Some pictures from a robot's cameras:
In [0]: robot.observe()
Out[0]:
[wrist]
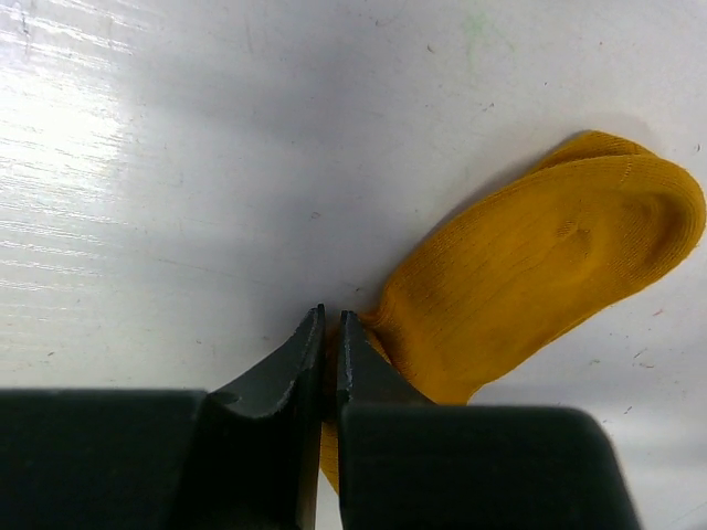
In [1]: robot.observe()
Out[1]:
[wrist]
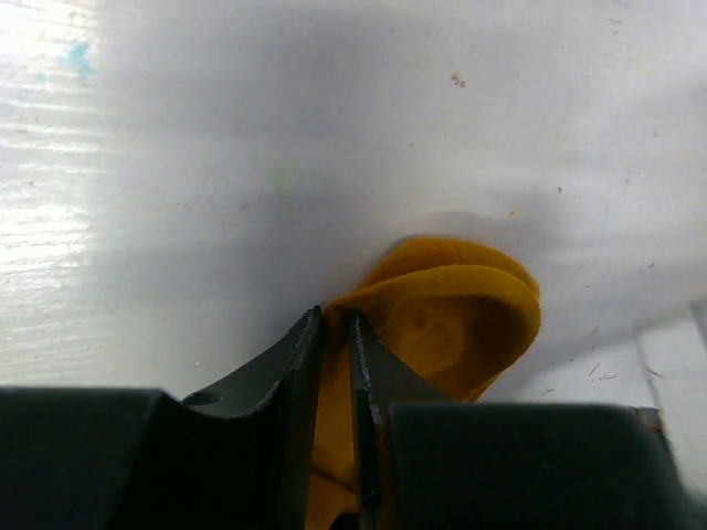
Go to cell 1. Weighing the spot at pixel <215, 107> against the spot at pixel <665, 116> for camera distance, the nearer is the spot at pixel <215, 107>.
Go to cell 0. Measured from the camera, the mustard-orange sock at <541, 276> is 16.4 centimeters away.
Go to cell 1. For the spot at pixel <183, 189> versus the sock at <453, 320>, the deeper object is the sock at <453, 320>.
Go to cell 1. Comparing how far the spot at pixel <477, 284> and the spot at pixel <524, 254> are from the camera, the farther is the spot at pixel <524, 254>.
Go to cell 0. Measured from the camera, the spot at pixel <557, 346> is 20.2 centimeters away.
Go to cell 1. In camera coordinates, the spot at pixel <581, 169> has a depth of 16.7 centimeters.
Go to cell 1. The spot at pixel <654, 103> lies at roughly 16.6 centimeters from the camera.
